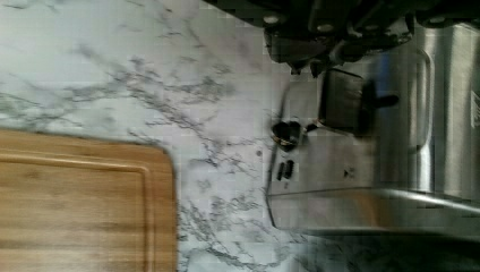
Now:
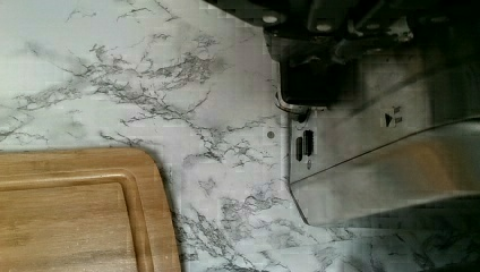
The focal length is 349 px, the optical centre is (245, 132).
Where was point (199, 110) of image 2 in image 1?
[207, 124]
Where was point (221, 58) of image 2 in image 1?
[232, 85]
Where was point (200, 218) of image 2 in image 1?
[194, 209]
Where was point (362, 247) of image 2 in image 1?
[310, 250]
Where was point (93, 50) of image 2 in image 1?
[132, 61]
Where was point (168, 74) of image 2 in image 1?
[187, 90]
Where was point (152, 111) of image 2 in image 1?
[171, 119]
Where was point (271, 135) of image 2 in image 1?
[259, 153]
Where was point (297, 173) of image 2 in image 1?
[274, 189]
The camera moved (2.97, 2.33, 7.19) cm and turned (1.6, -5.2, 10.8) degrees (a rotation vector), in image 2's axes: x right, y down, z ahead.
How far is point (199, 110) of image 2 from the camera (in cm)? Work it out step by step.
Match in image 1: (207, 124)
Lens distortion: small
Without the rotation = (207, 124) rotated by (-1.6, 5.2, -10.8) degrees = (239, 138)
Shift in x = 239 - 199 = 40 px
Pixels from centre = 239 - 245 = -6 px
Depth = (focal length · move right - pixels from centre · move ahead) / shift = (349 · 2.97 - (-6) · 7.19) / 40 = (1036.53 - (-43.14)) / 40 = 1079.67 / 40 = 27.0 cm
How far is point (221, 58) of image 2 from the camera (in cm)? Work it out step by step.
Match in image 1: (232, 85)
Lens distortion: small
Without the rotation = (232, 85) rotated by (-1.6, 5.2, -10.8) degrees = (256, 95)
Shift in y = 95 - 58 = 37 px
Pixels from centre = 95 - 132 = -37 px
Depth = (focal length · move down - pixels from centre · move ahead) / shift = (349 · 2.33 - (-37) · 7.19) / 37 = (813.17 - (-266.03)) / 37 = 1079.2 / 37 = 29.2 cm
